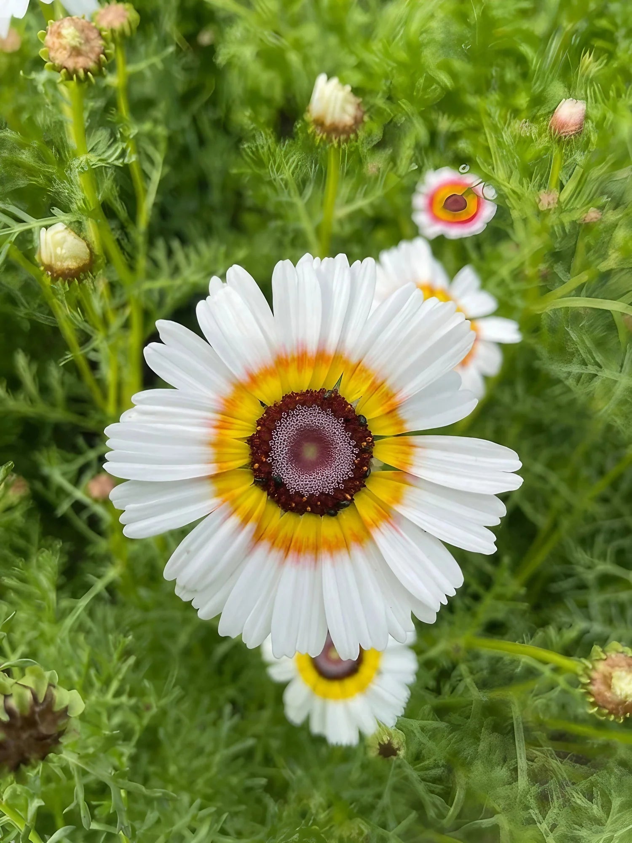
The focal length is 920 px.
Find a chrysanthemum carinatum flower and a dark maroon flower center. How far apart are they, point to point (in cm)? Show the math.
Chrysanthemum carinatum flower: at (311, 457), depth ≈ 14.8 cm
Dark maroon flower center: at (311, 452), depth ≈ 14.8 cm
Offset across the image ≈ 0.1 cm
Depth offset = 14.8 − 14.8 = 0.0 cm
Total distance = √(offset across the image² + depth offset²) = √(0.1² + 0.0²) = 0.1 cm
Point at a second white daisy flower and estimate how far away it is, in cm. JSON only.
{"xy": [456, 292], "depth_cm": 19.6}
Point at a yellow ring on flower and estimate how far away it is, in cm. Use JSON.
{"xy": [338, 684], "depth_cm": 18.6}
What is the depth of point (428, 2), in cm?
18.6
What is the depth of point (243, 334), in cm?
13.8
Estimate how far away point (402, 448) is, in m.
0.15
